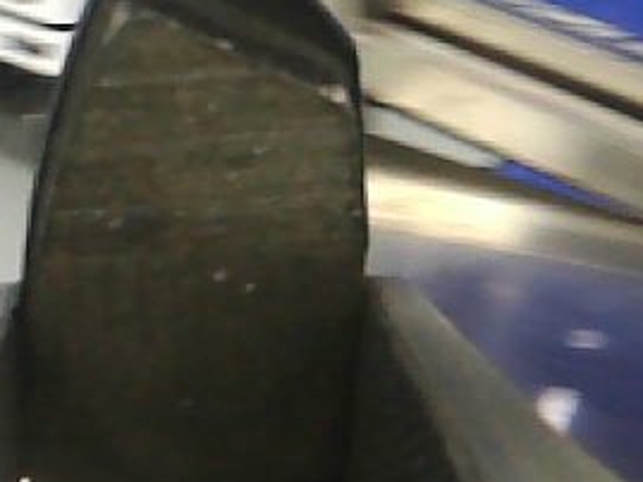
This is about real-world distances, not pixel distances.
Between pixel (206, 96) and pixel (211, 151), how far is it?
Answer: About 0.5cm apart.
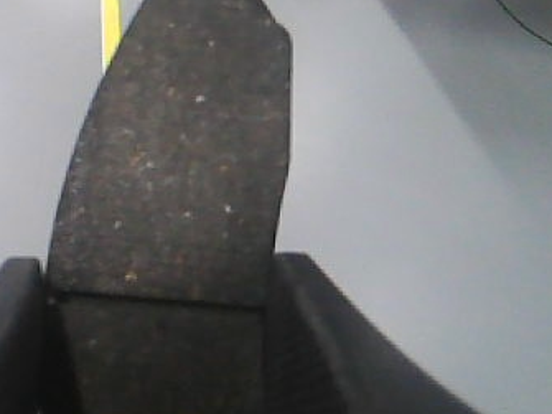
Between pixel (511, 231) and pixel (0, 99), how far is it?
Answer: About 123.6cm apart.
